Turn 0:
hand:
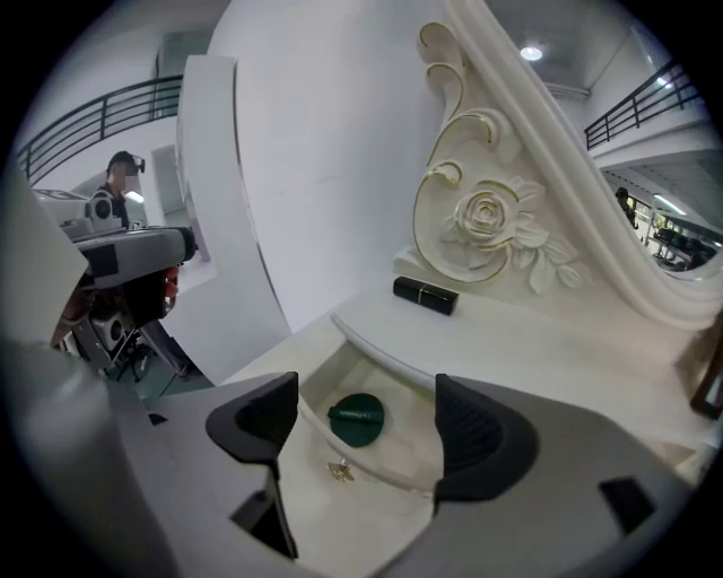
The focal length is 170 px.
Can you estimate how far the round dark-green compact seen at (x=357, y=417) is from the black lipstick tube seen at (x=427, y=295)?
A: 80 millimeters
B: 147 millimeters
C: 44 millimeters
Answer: B
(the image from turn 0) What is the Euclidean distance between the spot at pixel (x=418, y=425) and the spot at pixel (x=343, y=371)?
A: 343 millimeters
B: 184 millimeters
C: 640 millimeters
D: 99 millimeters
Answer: D
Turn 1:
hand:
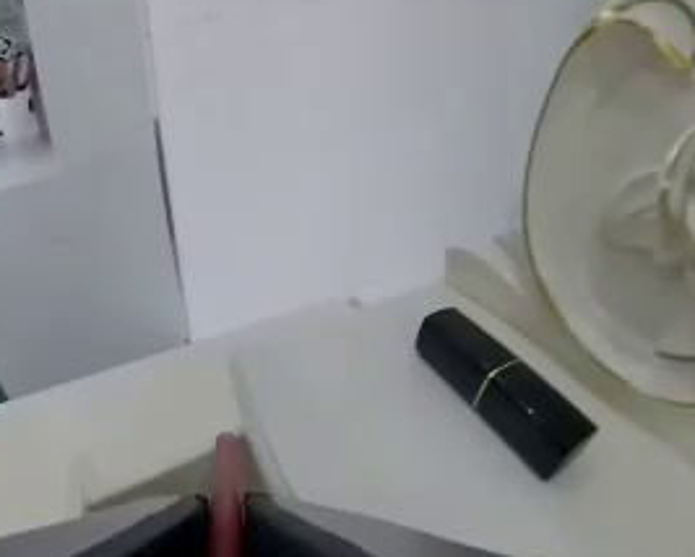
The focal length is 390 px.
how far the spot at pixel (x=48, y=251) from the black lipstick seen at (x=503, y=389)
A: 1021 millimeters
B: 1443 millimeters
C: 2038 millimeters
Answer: A
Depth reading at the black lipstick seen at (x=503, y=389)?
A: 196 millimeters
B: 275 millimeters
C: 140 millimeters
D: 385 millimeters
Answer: C
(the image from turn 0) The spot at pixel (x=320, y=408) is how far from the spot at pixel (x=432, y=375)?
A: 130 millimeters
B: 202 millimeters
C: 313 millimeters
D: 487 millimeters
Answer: A
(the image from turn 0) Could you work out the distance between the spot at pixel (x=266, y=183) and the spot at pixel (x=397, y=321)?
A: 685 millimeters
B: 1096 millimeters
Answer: A
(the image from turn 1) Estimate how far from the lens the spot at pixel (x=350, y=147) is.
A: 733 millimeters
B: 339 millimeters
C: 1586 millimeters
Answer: B
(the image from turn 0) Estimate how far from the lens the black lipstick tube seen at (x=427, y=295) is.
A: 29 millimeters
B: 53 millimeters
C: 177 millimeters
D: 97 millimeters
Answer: C
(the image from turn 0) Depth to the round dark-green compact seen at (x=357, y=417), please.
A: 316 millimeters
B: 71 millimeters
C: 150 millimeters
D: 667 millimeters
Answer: C
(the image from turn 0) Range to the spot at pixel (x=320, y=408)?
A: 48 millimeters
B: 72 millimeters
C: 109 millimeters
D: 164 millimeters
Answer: D
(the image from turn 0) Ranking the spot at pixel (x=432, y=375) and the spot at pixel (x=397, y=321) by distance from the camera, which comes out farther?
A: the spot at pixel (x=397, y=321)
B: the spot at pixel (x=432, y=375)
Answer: A
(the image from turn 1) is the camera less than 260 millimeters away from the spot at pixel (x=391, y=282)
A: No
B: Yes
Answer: A
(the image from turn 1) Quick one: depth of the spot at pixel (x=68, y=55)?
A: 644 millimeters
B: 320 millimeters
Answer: A
